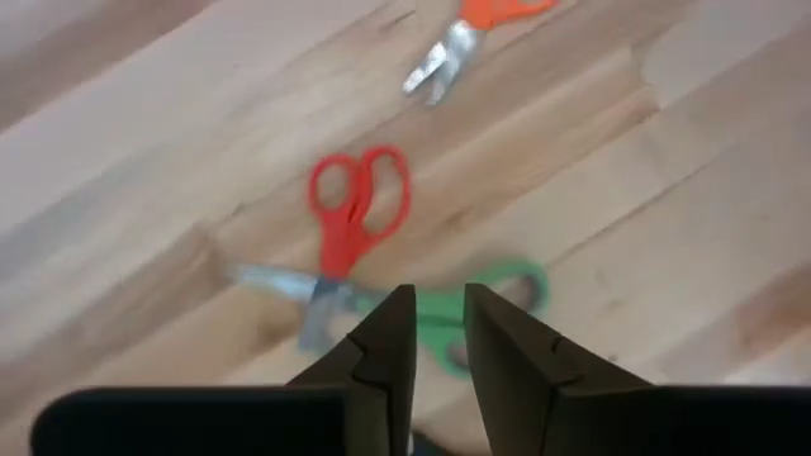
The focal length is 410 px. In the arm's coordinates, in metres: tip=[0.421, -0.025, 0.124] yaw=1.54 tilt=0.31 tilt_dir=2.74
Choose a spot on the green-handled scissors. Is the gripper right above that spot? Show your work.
Green-handled scissors: at (302, 286)
Going straight down, the gripper lands at: (400, 251)
Gap right in the picture ~ -0.057 m
Gap up in the picture ~ -0.020 m
Picture right, in the arm's axes = (cos(yaw), sin(yaw)) = (cos(1.54), sin(1.54)) = (0.031, 1.000)
Picture up, in the arm's axes = (-sin(yaw), cos(yaw)) = (-1.000, 0.031)
Move = gap right * picture right + gap up * picture up = -0.057 * (0.031, 1.000) + (-0.020) * (-1.000, 0.031) = (0.018, -0.058) m
Target = tip + move = (0.421, -0.025) + (0.018, -0.058) = (0.439, -0.083) m
Length of the move = sqrt(0.018**2 + (-0.058)**2) = 0.061 m
Lined up (within 0.02 m)? 0.061 >= 0.02, so no
